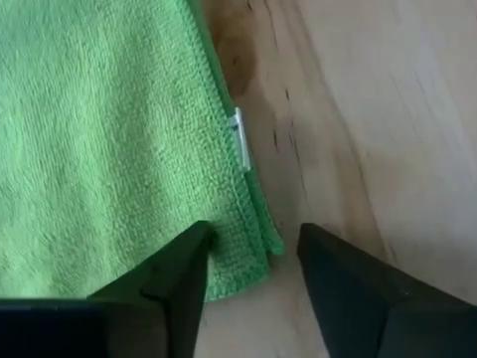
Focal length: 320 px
1. From the tips of the fingers, how far is it to the small white tag at pixel [242, 139]? Use millimetres.
35 millimeters
